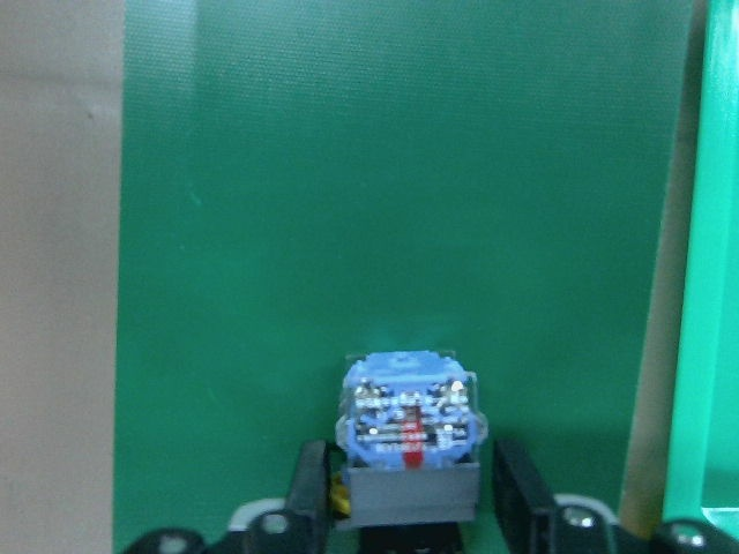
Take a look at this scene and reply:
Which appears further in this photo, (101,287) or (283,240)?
(101,287)

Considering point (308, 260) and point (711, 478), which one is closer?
point (308, 260)

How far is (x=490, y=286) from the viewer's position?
5.89 inches

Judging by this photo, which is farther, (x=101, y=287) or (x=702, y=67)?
(x=101, y=287)

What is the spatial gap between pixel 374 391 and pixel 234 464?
0.159ft

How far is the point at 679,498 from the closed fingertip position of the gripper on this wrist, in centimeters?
11.9

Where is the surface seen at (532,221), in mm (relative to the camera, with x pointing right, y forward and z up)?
(43, 147, 14)

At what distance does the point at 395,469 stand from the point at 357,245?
0.06m

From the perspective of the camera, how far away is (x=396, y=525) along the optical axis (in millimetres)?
144

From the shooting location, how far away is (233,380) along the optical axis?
15.0cm

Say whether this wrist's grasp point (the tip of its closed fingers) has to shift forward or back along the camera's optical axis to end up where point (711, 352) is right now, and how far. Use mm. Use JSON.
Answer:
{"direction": "forward", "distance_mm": 39}

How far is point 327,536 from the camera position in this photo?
0.460 feet

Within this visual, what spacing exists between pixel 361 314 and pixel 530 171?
6.1cm

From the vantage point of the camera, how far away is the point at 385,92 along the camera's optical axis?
14.2 centimetres

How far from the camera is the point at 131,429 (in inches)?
5.93

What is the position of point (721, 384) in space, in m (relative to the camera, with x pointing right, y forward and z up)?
(0.145, 0.223, -0.047)

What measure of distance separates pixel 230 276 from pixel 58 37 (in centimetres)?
13.8

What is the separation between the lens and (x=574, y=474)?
0.512 feet

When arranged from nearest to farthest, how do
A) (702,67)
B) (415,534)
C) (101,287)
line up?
(415,534), (702,67), (101,287)

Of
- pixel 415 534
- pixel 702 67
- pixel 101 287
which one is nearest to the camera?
pixel 415 534

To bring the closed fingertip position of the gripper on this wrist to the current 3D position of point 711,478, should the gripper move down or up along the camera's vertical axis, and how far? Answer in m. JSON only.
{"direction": "down", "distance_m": 0.028}

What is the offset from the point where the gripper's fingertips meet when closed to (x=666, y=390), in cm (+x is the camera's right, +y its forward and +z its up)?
(11.0, 6.3, 1.1)

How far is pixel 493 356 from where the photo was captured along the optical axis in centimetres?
15.2

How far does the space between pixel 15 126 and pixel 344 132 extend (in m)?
0.15

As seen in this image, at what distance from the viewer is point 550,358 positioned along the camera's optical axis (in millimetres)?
152

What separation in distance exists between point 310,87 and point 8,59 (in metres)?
0.15

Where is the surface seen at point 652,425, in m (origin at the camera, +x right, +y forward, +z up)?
(0.117, 0.225, -0.064)
